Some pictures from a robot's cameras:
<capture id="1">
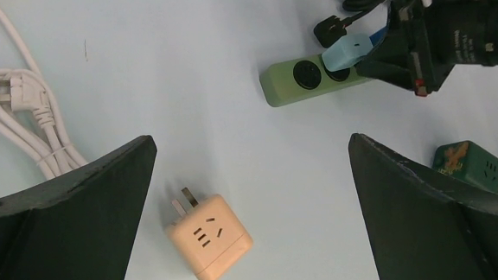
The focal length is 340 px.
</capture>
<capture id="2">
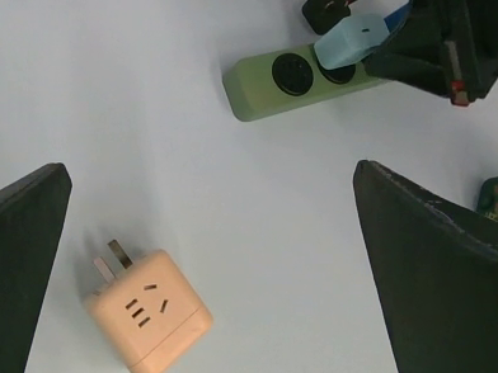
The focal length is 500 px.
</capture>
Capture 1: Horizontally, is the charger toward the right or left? right
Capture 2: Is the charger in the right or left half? right
